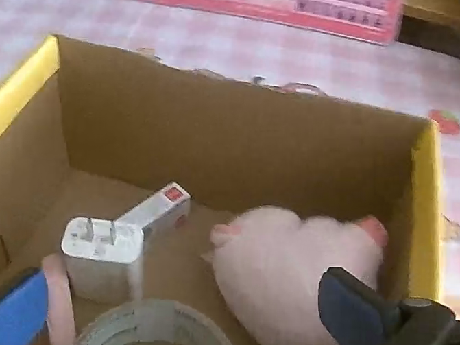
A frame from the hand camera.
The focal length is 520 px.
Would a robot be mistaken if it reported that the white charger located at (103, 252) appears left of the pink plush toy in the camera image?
no

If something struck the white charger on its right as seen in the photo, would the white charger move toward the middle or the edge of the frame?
the edge

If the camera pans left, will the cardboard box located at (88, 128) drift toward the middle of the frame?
yes

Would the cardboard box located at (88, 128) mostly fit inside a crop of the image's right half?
no

